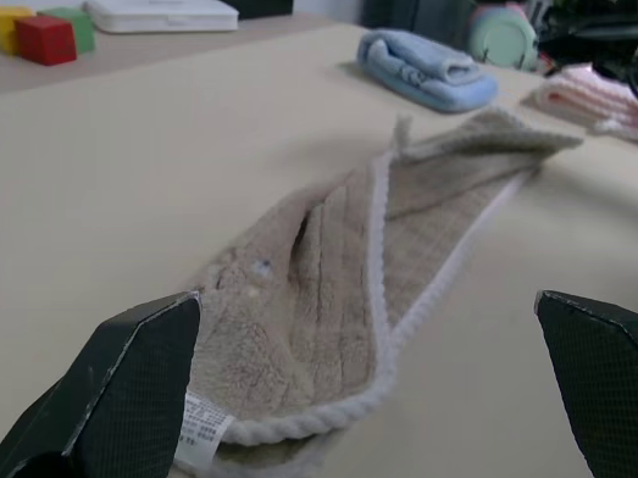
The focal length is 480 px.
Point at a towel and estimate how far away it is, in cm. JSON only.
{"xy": [439, 76], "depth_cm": 55.8}
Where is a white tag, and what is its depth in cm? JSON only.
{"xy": [204, 426], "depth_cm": 17.0}
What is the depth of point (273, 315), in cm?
23.0
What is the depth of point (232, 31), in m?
0.724
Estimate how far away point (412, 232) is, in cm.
31.8
